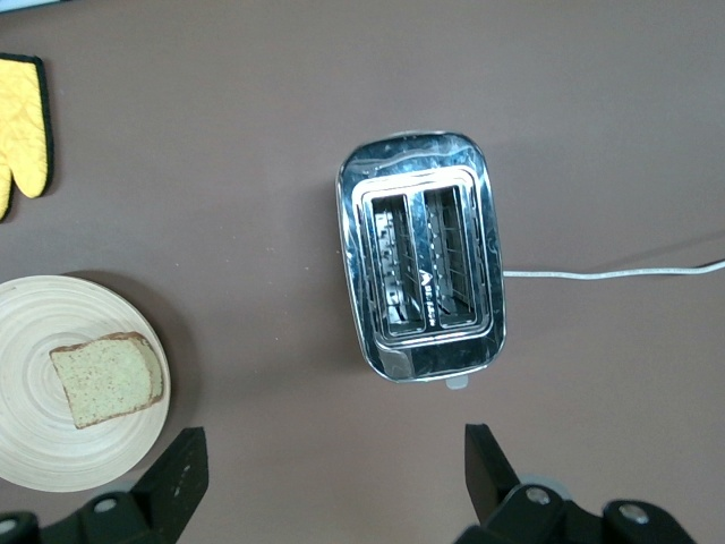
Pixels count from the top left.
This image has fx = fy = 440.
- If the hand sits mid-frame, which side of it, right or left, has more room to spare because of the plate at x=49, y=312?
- right
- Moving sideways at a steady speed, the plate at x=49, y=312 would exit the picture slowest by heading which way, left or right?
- right
